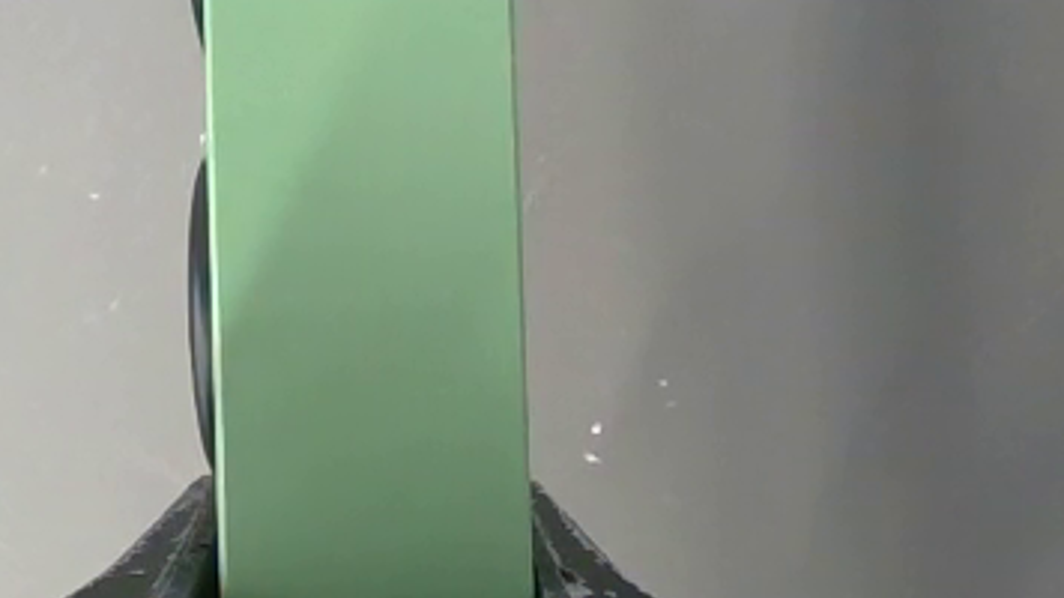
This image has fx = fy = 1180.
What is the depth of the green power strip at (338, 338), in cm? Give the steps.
Actual span ≈ 2.8 cm
Endpoints: (213, 342), (524, 333)
Span in the image = √((524 - 213)² + (342 - 333)²) = 311 px
Depth = focal length × actual span / span in the image = 1180 × 2.8 / 311 = 10.6 cm
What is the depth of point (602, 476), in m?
0.211
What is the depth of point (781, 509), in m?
0.195
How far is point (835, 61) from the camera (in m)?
0.189
